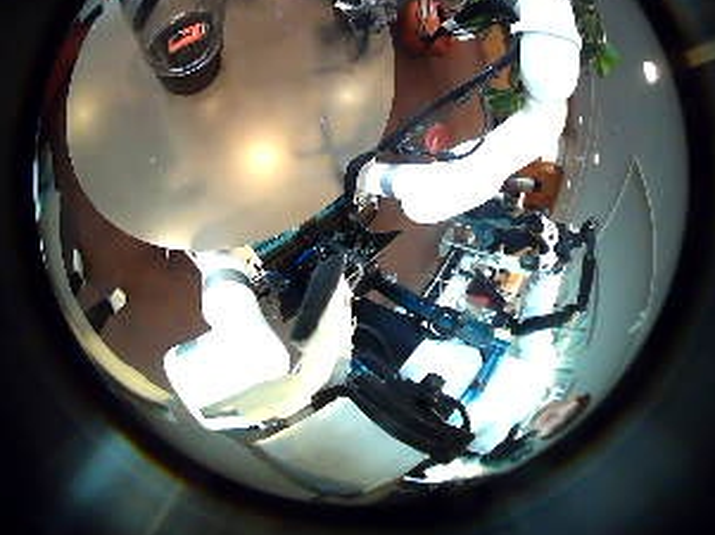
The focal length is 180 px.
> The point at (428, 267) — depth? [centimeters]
306.3 cm
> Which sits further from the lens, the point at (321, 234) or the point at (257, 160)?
the point at (321, 234)
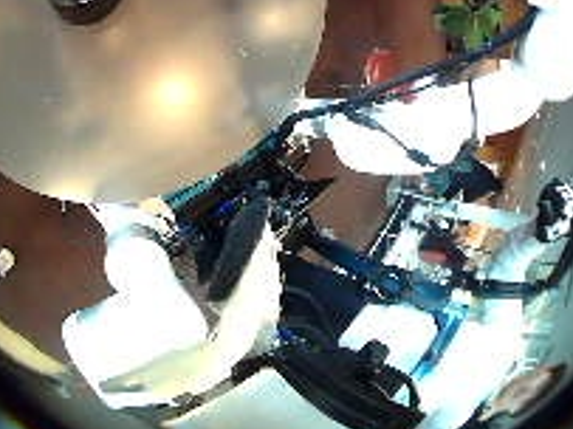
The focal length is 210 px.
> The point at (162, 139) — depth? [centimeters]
30.9 cm
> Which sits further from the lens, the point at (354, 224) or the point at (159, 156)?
the point at (354, 224)
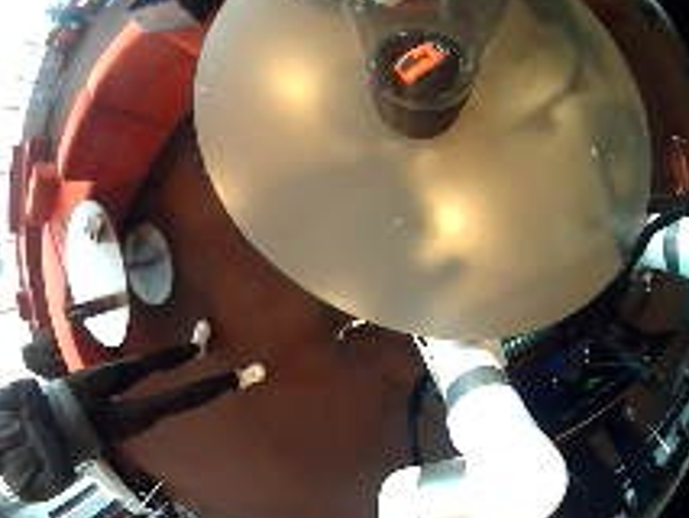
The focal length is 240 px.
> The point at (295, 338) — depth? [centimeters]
126.8 cm
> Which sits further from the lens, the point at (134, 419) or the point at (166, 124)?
the point at (166, 124)
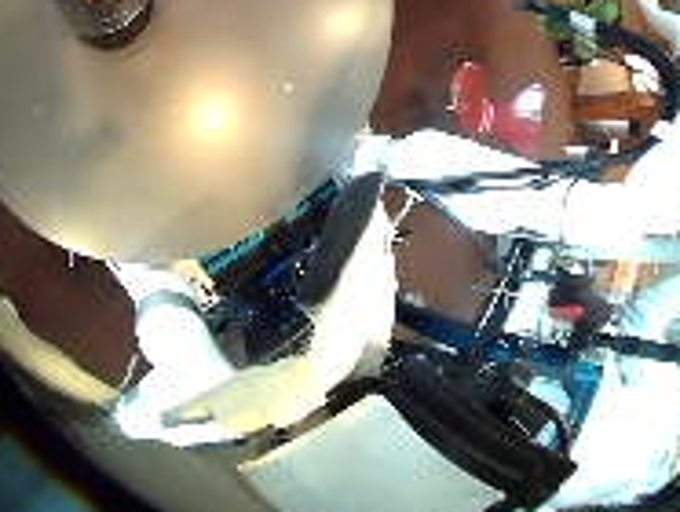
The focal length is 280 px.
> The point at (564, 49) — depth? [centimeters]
356.8 cm
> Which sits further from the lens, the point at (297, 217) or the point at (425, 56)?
the point at (425, 56)
